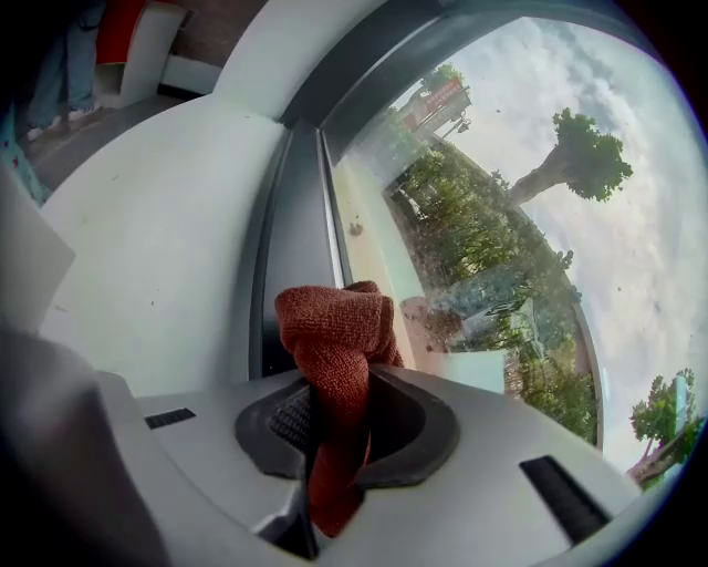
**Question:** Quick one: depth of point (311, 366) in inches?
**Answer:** Around 3.1 inches.

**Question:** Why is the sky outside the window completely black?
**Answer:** The sky outside isn't black; it is bright and cloudy.

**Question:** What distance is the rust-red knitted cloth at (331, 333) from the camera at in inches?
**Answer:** I'd say 3.3 inches.

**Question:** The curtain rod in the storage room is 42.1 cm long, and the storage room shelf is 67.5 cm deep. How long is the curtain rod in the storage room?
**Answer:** The curtain rod in the storage room is 42.1 cm long.

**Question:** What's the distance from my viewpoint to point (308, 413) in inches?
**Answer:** 2.9 inches.

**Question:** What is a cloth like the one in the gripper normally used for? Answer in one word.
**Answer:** Cleaning

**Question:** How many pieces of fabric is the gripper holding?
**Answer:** Just one

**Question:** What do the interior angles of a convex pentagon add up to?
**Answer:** The interior angles of a convex pentagon add up to 540 degrees.

